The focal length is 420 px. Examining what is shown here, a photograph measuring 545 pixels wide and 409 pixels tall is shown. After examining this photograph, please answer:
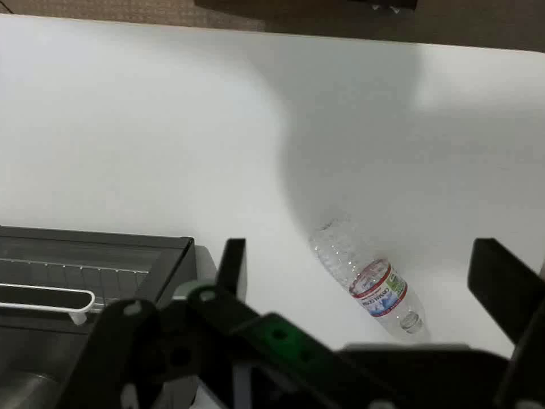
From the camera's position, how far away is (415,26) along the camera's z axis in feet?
3.812

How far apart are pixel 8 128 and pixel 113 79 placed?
0.177 m

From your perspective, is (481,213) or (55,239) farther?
(55,239)

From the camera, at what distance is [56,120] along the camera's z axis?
1.865 feet

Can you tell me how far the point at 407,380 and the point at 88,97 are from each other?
1.851 feet

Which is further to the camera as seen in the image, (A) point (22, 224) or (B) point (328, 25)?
(B) point (328, 25)

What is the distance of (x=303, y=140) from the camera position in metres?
0.521

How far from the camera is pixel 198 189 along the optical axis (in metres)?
0.567

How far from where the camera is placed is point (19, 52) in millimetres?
546

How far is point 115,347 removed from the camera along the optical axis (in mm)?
95

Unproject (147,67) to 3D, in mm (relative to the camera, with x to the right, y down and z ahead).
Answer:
(-156, -171, 525)

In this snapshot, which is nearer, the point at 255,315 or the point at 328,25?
the point at 255,315

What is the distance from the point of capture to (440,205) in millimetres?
520

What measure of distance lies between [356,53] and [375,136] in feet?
0.327

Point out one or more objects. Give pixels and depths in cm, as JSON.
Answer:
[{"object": "handle", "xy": [3, 296], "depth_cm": 41.3}]

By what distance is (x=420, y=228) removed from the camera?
1.753 ft

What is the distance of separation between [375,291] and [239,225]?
20.0 centimetres

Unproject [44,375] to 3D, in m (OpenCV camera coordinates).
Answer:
(-0.241, 0.181, 0.445)
